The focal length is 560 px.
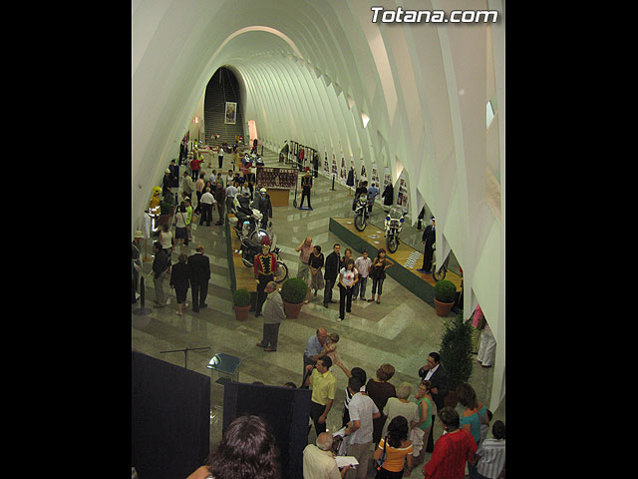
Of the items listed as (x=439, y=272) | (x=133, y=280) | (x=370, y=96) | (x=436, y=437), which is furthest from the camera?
(x=370, y=96)

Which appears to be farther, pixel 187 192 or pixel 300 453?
pixel 187 192

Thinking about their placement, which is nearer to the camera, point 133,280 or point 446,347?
point 446,347

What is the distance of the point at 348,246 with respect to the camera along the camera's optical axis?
16.8m

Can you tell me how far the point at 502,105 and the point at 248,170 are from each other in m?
18.4

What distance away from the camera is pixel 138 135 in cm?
911

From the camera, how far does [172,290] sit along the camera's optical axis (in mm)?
11539

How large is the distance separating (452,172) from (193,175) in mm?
15552

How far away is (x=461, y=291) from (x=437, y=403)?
198 inches

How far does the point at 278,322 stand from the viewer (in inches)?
356

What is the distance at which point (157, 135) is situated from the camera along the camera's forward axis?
11.4 m

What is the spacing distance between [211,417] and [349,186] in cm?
2110

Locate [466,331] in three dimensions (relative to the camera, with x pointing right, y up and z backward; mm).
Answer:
(1998, -1253, -7605)

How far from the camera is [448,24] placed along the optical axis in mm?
8812

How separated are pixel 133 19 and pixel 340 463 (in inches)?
218

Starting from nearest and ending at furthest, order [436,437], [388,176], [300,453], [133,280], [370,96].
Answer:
[300,453] < [436,437] < [133,280] < [370,96] < [388,176]

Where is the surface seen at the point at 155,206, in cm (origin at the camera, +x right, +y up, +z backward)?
(-434, 88, -1481)

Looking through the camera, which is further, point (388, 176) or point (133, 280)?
point (388, 176)

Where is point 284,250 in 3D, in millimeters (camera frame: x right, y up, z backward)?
(-957, -319, -15578)

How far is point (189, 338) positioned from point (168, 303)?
1575 millimetres

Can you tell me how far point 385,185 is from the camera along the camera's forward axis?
2427cm

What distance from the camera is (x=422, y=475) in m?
6.34

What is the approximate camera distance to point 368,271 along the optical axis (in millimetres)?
11938
